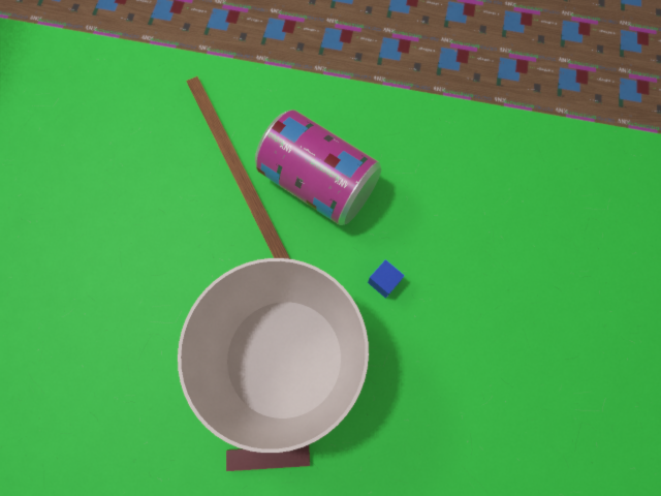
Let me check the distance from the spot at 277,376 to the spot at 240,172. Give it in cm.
22.0
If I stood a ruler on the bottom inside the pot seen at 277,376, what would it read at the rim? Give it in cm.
9.6
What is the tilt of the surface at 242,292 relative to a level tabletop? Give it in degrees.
80
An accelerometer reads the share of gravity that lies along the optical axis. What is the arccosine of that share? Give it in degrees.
17
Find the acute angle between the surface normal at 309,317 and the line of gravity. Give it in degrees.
0
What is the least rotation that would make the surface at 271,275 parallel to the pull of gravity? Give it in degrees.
7
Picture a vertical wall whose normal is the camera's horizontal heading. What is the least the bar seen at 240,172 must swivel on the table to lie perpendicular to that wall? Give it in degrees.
29
